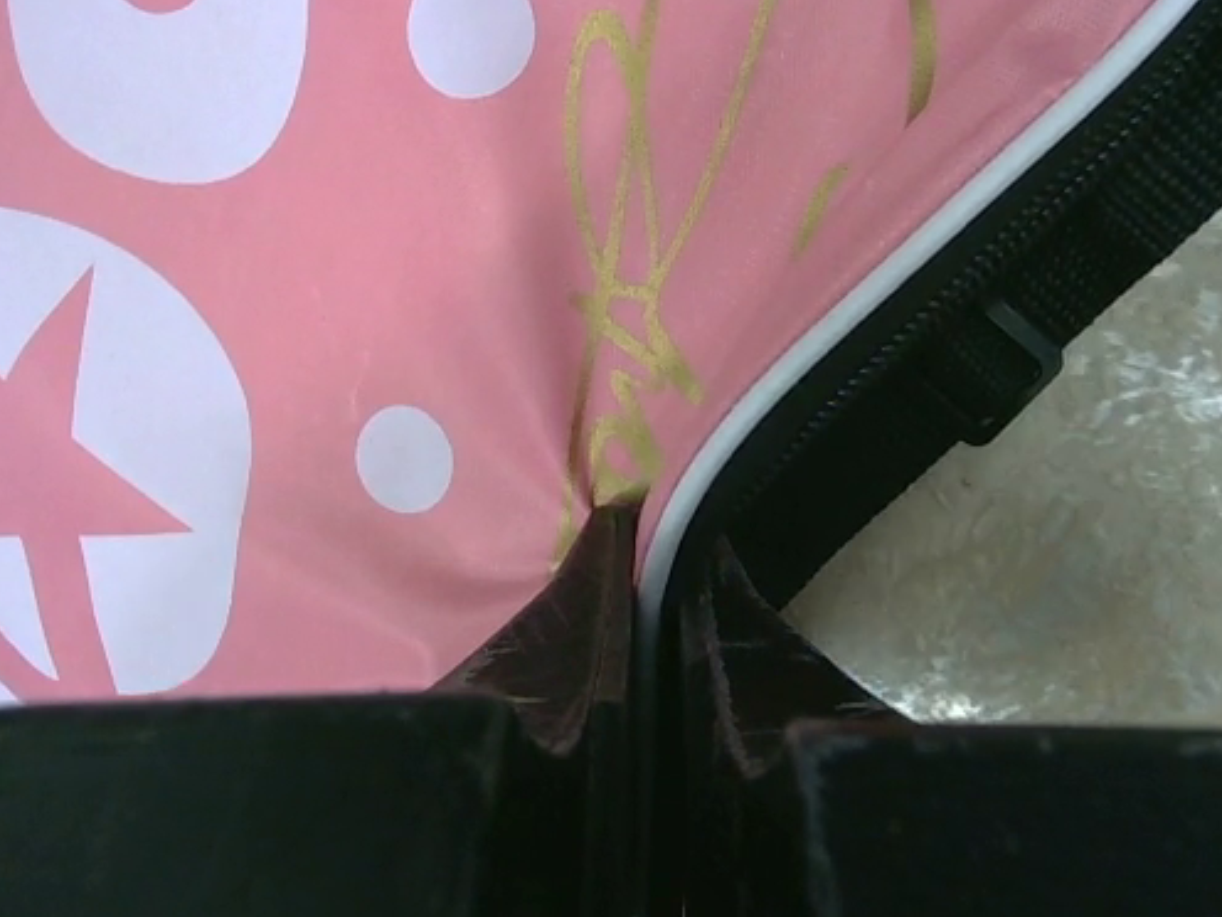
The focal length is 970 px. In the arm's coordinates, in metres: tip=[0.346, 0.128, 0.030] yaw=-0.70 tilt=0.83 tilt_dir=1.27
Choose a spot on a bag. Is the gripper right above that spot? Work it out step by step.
Bag: at (390, 193)
Going straight down, the gripper lands at: (677, 526)
Offset right in the picture ~ -0.051 m
Offset up in the picture ~ 0.054 m
Picture right, in the arm's axes = (cos(yaw), sin(yaw)) = (cos(-0.70), sin(-0.70)) = (0.765, -0.644)
Picture up, in the arm's axes = (-sin(yaw), cos(yaw)) = (0.644, 0.765)
Move = offset right * picture right + offset up * picture up = -0.051 * (0.765, -0.644) + 0.054 * (0.644, 0.765) = (-0.004, 0.074) m
Goal = tip + move = (0.346, 0.128) + (-0.004, 0.074) = (0.342, 0.202) m
Distance to move = sqrt((-0.004)**2 + 0.074**2) = 0.074 m
Lined up (within 0.02 m)? 0.074 >= 0.02, so no
